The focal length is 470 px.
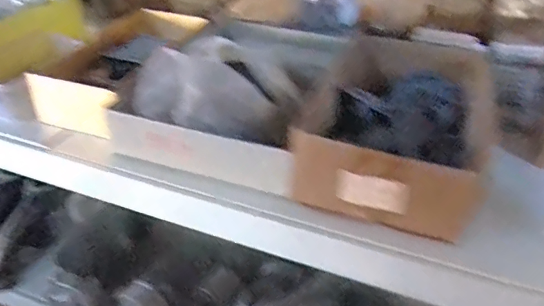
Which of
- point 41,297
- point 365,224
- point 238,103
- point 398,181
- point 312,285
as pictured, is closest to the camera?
point 398,181

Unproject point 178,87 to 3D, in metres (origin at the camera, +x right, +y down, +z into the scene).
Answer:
(-0.107, -0.074, 0.534)

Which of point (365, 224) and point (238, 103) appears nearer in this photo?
point (365, 224)

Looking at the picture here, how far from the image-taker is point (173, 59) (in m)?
0.54

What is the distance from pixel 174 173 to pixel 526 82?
18.25 inches

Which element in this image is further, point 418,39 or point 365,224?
point 418,39

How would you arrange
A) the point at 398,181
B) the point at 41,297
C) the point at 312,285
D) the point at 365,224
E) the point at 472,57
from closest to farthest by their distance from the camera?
the point at 398,181, the point at 365,224, the point at 472,57, the point at 312,285, the point at 41,297

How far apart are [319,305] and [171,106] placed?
392 mm

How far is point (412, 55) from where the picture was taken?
0.65 meters

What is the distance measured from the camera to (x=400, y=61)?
650mm

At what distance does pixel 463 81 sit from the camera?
0.64 m

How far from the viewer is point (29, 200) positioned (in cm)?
91.9

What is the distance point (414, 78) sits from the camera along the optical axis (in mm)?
638

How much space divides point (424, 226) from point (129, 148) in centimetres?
35.4

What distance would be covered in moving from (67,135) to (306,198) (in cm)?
33.9

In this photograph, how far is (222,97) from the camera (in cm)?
55.2

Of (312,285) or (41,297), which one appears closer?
(312,285)

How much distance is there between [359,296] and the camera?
0.74 meters

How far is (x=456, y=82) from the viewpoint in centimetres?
64.3

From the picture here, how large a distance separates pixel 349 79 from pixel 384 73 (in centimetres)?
5.6

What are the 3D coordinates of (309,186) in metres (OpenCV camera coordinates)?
(0.041, 0.037, 0.509)

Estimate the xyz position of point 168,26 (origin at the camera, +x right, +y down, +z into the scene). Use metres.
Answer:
(-0.162, -0.197, 0.735)

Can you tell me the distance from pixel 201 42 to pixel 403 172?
326mm
